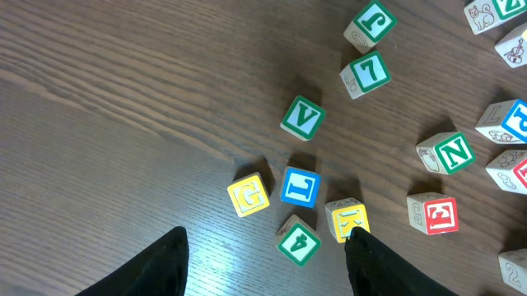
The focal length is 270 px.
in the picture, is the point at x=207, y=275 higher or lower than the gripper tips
Lower
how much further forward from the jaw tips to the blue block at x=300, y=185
0.128 meters
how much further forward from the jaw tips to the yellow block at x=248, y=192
0.125 meters
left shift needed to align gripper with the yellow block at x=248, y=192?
Yes
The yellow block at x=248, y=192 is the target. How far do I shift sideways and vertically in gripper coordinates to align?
Left 0.015 meters and down 0.067 meters
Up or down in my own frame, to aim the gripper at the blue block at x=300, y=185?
Down
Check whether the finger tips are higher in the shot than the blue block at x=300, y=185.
No
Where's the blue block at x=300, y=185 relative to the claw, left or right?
Right
